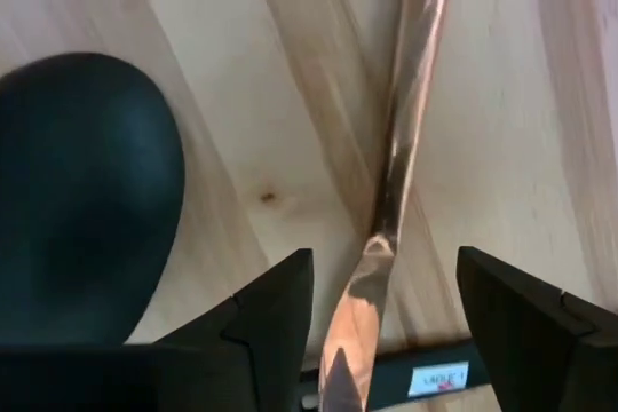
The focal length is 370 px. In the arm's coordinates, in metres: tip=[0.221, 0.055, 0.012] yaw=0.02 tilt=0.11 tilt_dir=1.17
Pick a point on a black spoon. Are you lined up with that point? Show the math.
Black spoon: at (72, 196)
Spot straight below the gripper: (386, 245)
Offset right in the image ≈ -0.086 m
Offset up in the image ≈ 0.023 m
Image right, in the arm's axes = (cos(yaw), sin(yaw)) = (cos(0.02), sin(0.02)) = (1.000, 0.020)
Image up, in the arm's axes = (-sin(yaw), cos(yaw)) = (-0.020, 1.000)
Move = offset right · image right + offset up · image up = -0.086 · (1.000, 0.020) + 0.023 · (-0.020, 1.000) = (-0.086, 0.021) m
Goal = tip + move = (0.221, 0.055) + (-0.086, 0.021) = (0.135, 0.076) m
Distance to move = √((-0.086)² + 0.021²) = 0.089 m
Lined up (within 0.02 m)? 0.089 ≥ 0.02, so no
